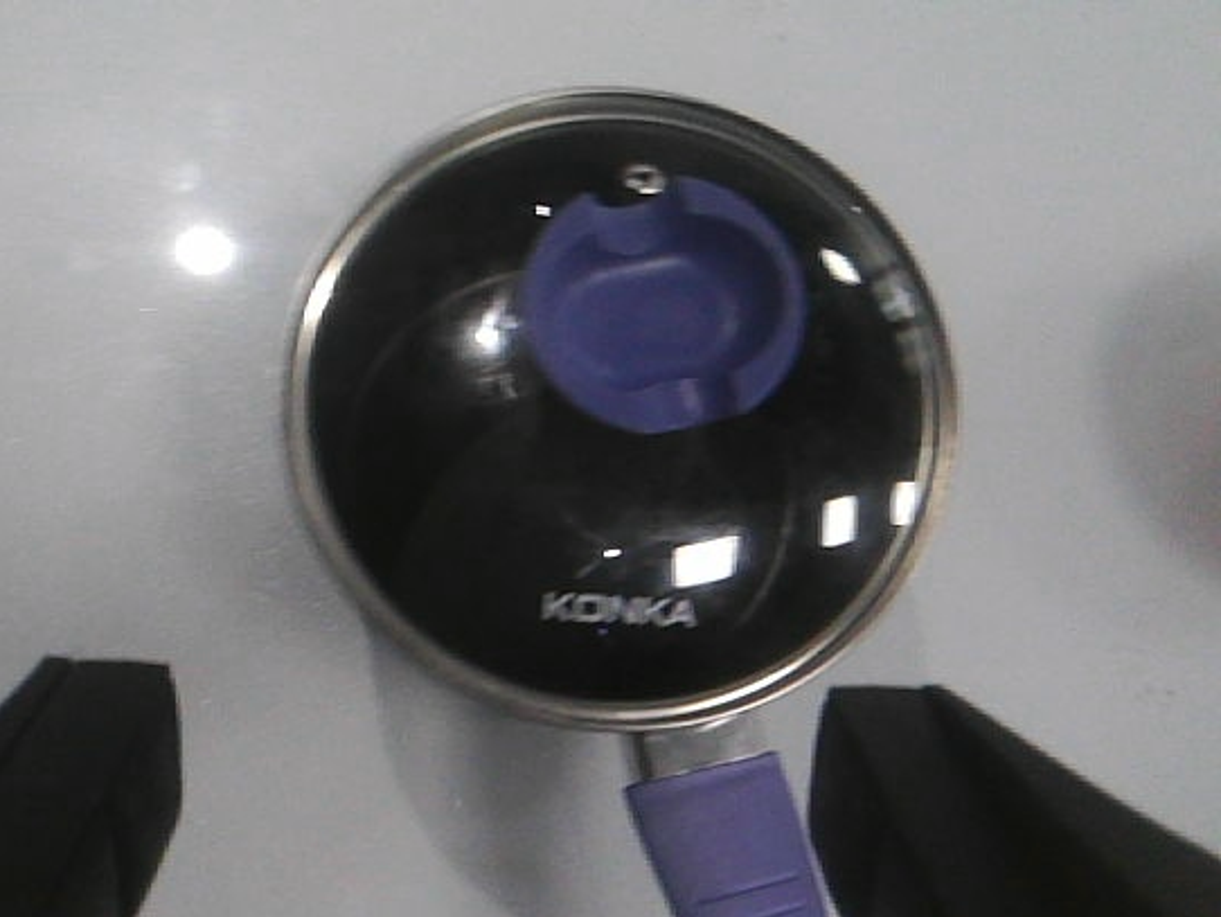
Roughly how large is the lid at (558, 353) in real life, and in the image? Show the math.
Real size ~ 16.6 cm
Endpoints: (375, 196), (868, 618)
Size in pixels = sqrt((868 - 375)**2 + (618 - 196)**2) = 649 px
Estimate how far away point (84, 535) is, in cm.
34.9
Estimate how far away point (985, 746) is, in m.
0.091
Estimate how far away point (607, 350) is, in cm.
23.6
